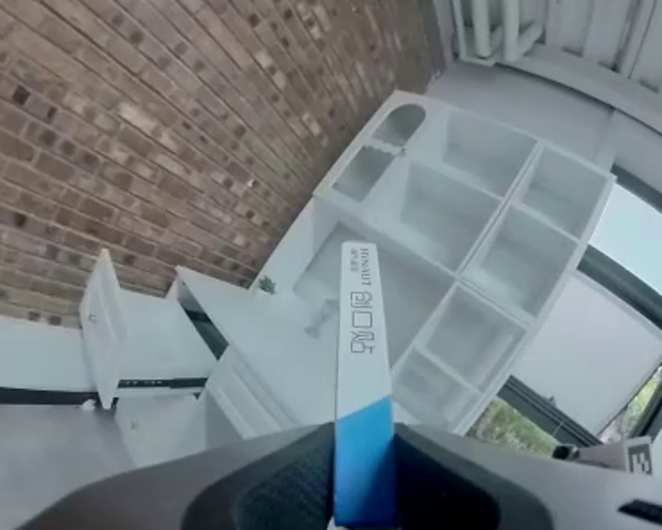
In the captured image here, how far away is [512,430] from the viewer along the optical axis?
1.004 m

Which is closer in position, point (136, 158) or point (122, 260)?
point (136, 158)

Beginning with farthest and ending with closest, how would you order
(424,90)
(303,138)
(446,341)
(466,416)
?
(424,90) > (303,138) > (446,341) > (466,416)

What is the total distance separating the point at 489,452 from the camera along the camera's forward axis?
65mm

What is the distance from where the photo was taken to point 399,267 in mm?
1205

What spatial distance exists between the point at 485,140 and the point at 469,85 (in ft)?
2.503

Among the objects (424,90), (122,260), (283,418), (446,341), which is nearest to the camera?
(283,418)

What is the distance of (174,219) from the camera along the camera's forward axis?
92.3cm

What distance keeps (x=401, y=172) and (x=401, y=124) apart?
0.320 meters

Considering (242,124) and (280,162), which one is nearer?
(242,124)

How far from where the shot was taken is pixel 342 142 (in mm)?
1308

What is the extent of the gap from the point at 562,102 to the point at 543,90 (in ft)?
0.479

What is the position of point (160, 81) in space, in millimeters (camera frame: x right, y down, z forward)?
(-503, -542, 663)

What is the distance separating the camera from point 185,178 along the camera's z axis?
88.1cm

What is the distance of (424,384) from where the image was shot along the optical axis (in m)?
0.846

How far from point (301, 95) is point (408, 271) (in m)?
0.868

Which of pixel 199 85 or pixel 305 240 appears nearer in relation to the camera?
pixel 199 85

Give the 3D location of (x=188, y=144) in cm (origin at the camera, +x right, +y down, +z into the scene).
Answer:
(-47.2, -40.5, 83.0)

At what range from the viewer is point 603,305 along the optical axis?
1011mm

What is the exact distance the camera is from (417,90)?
1.472 meters

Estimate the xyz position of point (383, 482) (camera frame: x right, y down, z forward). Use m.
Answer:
(0.018, 0.080, 0.080)

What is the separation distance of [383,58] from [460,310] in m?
1.254

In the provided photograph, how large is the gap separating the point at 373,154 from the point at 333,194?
0.241 m
